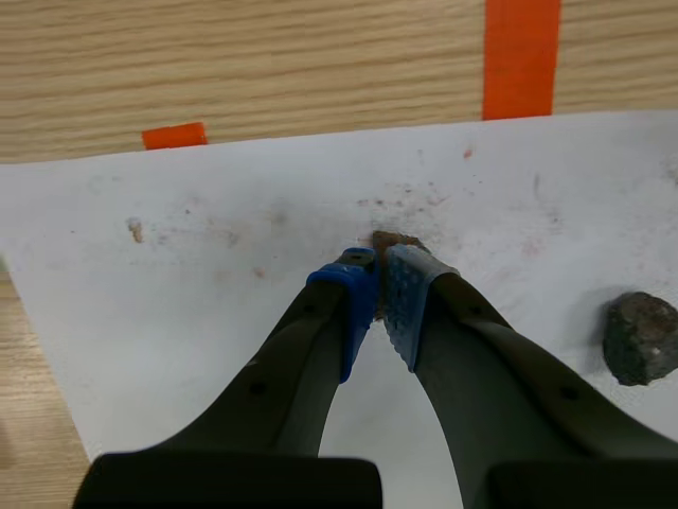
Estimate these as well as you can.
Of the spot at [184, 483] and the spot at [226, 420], the spot at [226, 420] is lower.
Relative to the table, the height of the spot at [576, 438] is 80 millimetres.
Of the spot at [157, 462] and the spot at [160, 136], the spot at [160, 136] is lower.
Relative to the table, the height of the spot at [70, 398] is 0 millimetres.
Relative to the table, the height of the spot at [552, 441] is 78 millimetres.
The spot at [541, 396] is 70 millimetres above the table.
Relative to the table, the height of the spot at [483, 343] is 52 millimetres.
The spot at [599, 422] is 76 millimetres above the table.
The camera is 131 millimetres above the table.
